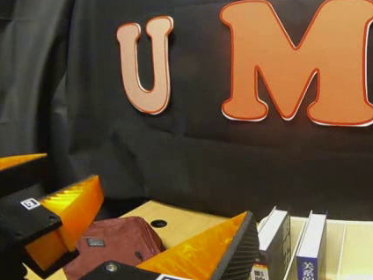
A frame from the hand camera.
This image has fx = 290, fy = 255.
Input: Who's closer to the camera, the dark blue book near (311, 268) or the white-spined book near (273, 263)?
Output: dark blue book
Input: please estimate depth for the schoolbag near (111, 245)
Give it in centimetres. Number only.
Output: 62.1
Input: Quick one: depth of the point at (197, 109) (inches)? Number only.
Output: 29.1
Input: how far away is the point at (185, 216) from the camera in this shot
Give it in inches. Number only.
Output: 36.5
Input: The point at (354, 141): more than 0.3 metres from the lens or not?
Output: yes
